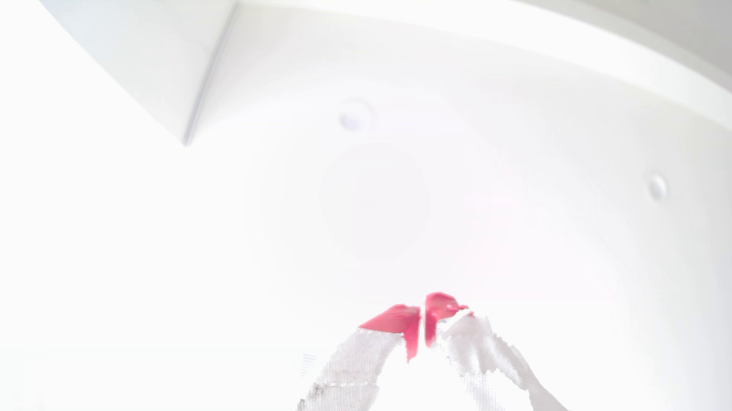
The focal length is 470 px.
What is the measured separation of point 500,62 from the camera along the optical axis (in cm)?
27.1

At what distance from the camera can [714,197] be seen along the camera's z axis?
0.27 m

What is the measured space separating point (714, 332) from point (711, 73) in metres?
0.20

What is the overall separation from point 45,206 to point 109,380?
12.9cm

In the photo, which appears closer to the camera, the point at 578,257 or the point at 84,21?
the point at 84,21

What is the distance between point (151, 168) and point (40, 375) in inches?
8.59

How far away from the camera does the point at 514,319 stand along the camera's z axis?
0.24 meters

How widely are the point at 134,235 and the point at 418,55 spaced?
20.2 centimetres

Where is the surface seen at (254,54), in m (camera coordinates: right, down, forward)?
(-0.079, -0.098, 0.260)

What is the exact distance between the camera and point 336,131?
255 mm

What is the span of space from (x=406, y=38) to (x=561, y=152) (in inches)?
4.57

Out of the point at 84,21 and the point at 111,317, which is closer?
the point at 84,21

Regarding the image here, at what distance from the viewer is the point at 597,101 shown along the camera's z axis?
27.1 centimetres

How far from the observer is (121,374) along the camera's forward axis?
9.81 inches

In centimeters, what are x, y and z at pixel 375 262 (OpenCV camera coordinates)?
(-0.5, 2.5, 24.6)

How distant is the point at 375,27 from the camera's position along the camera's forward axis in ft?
0.88

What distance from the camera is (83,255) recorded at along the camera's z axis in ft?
0.80

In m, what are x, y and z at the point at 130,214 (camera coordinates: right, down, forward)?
(-0.153, 0.000, 0.245)

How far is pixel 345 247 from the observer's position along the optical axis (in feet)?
0.81

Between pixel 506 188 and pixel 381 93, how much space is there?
8.9 cm
